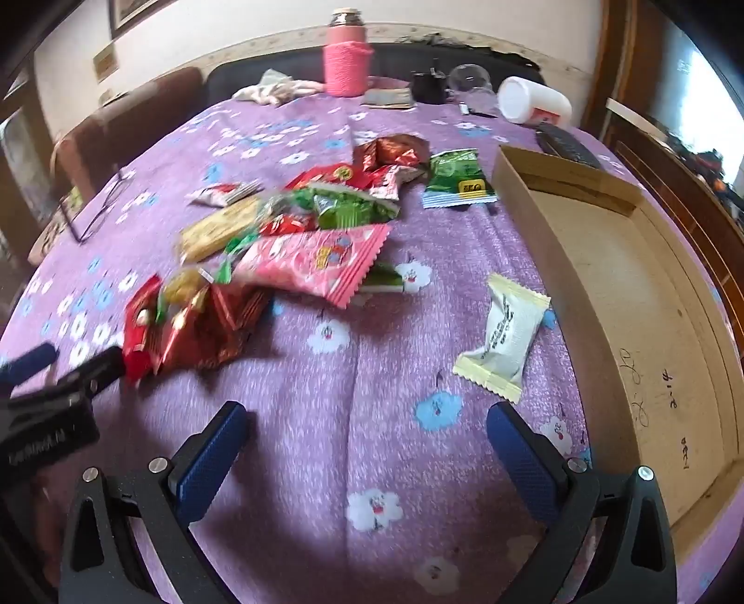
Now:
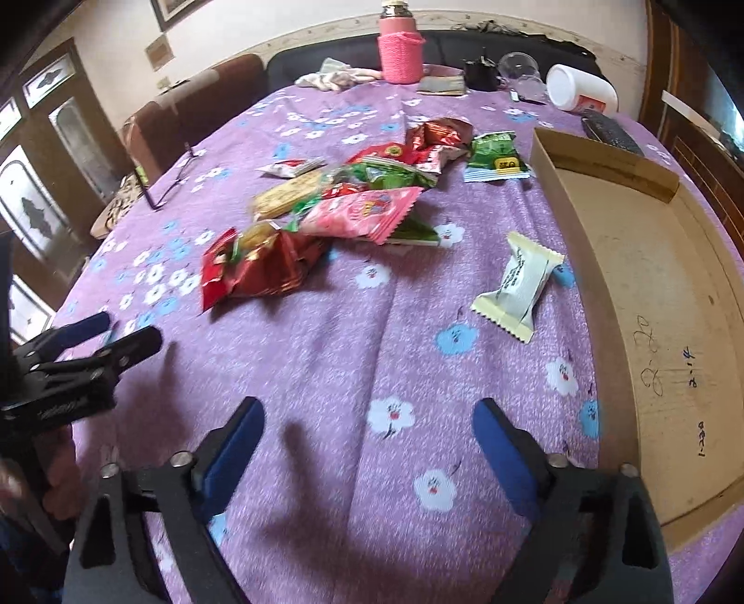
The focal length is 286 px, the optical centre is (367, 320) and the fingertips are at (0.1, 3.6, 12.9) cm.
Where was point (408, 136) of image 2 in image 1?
[357, 155]
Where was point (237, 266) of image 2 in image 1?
[163, 330]
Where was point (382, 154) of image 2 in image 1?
[330, 177]
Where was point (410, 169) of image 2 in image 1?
[364, 196]
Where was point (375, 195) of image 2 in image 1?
[331, 238]
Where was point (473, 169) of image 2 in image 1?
[432, 193]
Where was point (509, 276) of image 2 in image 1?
[497, 331]
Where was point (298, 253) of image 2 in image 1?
[235, 315]
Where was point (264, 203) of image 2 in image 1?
[192, 240]
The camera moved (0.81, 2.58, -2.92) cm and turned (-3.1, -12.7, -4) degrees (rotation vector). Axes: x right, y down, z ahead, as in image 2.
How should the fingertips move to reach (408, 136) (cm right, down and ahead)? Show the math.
Same point in image 1: (357, 155)
Lens distortion: too large to triangulate
Depth by eye ~ 22.7 cm
Right of the camera ~ 3.9 cm
Down from the camera ~ -17.4 cm
From the fingertips = (right, down, depth) - fingertips = (3.9, -17.4, 22.7) - (0.1, 3.6, 12.9) = (3.8, -21.0, 9.8) cm
Is that point where the fingertips would close? no
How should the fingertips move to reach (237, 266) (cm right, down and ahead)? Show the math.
Same point in image 1: (163, 330)
Lens distortion: too large to triangulate
Depth by eye ~ 16.7 cm
Right of the camera ~ -8.3 cm
Down from the camera ~ -3.5 cm
From the fingertips = (right, down, depth) - fingertips = (-8.3, -3.5, 16.7) - (0.1, 3.6, 12.9) = (-8.4, -7.1, 3.8) cm
Is that point where the fingertips would close? no
